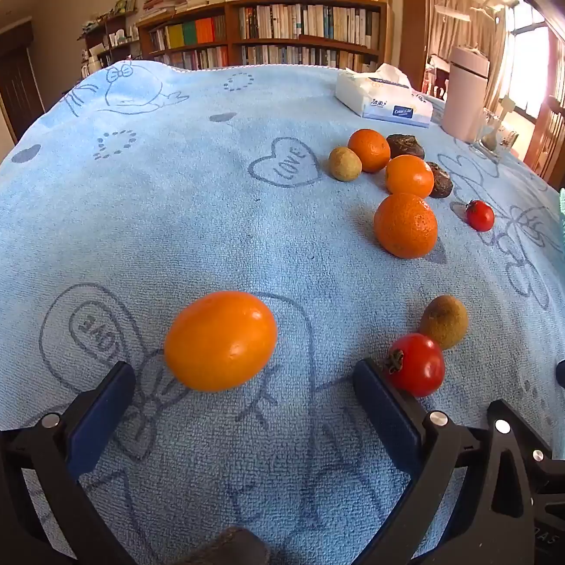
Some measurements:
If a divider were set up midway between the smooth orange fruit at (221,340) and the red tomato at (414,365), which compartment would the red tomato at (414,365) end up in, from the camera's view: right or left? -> Right.
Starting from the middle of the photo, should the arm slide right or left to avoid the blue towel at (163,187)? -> Right.
